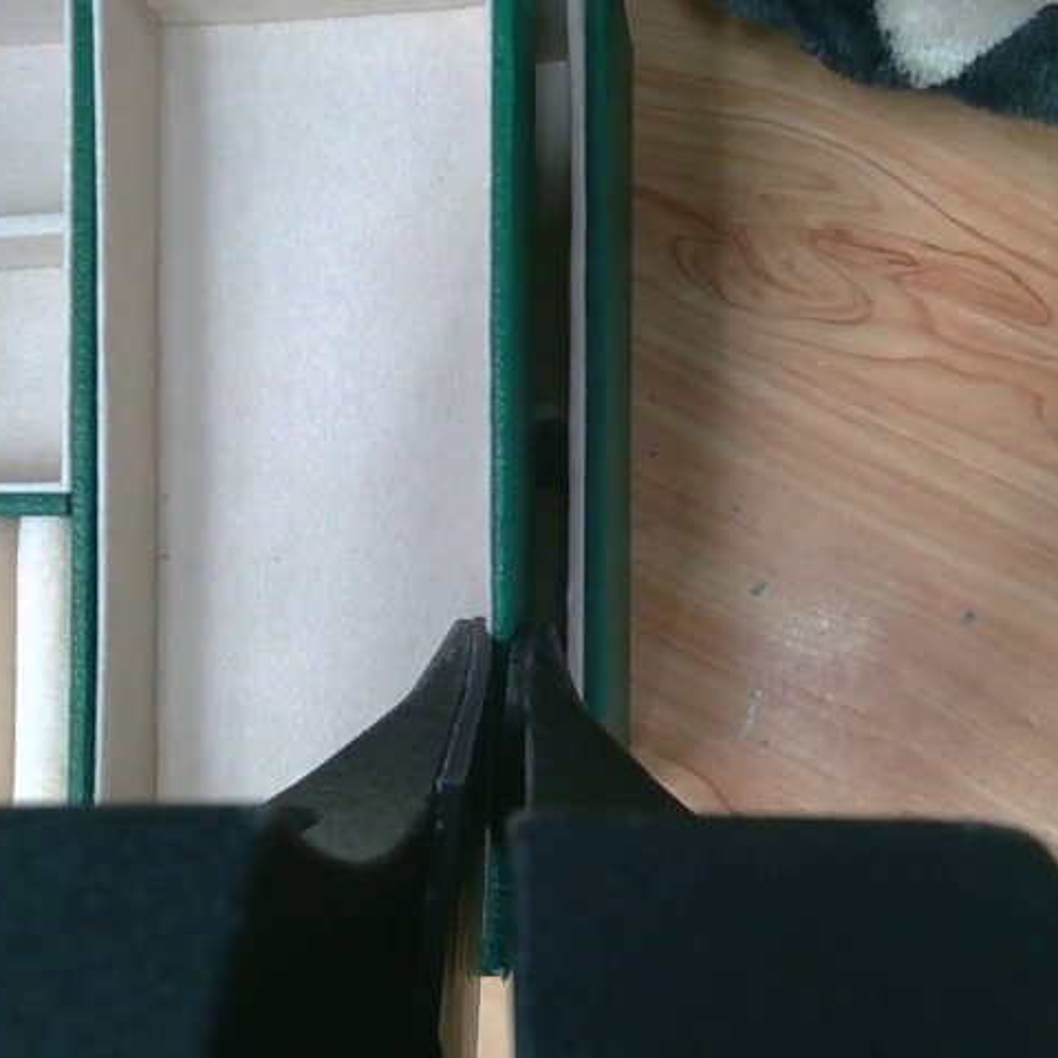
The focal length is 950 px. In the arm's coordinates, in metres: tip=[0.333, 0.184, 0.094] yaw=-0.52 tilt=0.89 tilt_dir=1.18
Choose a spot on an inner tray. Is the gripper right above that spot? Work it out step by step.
Inner tray: at (508, 331)
Where the gripper would land: (573, 611)
Offset right in the picture ≈ 0.003 m
Offset up in the picture ≈ 0.047 m
Picture right, in the arm's axes = (cos(yaw), sin(yaw)) = (cos(-0.52), sin(-0.52)) = (0.868, -0.497)
Picture up, in the arm's axes = (-sin(yaw), cos(yaw)) = (0.497, 0.868)
Move = offset right · picture right + offset up · picture up = 0.003 · (0.868, -0.497) + 0.047 · (0.497, 0.868) = (0.026, 0.039) m
Target = tip + move = (0.333, 0.184) + (0.026, 0.039) = (0.359, 0.223) m
Distance to move = √(0.026² + 0.039²) = 0.047 m
Lined up (within 0.02 m)? 0.047 ≥ 0.02, so no
